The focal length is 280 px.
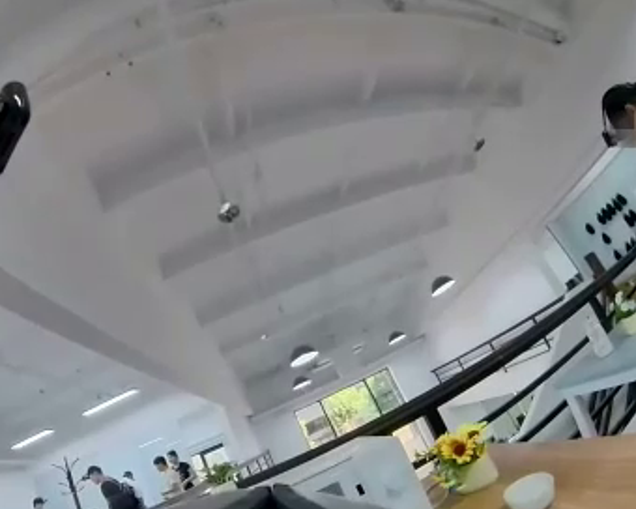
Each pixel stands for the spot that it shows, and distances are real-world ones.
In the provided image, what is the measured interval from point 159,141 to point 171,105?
0.33 metres

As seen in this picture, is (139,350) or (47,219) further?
(139,350)

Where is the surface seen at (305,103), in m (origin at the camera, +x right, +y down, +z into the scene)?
(-0.087, -1.489, 2.833)

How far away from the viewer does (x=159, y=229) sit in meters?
3.01

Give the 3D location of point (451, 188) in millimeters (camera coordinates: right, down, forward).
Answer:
(2436, -1299, 5296)

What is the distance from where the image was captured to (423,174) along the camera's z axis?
15.294ft

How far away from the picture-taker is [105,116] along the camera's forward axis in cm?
187.6

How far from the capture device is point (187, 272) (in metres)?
3.65

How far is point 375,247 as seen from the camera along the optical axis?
17.931 feet

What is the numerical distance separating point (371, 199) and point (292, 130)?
6.191 feet

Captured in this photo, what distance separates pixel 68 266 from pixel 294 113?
2398 mm

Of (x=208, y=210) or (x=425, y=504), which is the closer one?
(x=425, y=504)

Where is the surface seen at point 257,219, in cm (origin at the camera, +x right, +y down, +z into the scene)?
(-77.9, -47.0, 375.5)

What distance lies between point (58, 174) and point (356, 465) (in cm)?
254.4

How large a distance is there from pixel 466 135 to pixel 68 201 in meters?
5.01

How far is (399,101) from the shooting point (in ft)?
10.83

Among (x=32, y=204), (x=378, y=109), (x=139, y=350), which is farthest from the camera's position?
(x=378, y=109)

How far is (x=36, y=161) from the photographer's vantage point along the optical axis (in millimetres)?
1394

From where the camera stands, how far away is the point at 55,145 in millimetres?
1727

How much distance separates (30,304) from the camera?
0.98 metres

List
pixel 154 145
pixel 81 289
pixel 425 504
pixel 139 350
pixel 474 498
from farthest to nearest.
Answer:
pixel 154 145
pixel 139 350
pixel 81 289
pixel 474 498
pixel 425 504

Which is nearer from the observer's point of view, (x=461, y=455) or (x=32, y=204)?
(x=461, y=455)

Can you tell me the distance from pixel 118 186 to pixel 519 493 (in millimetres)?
3140
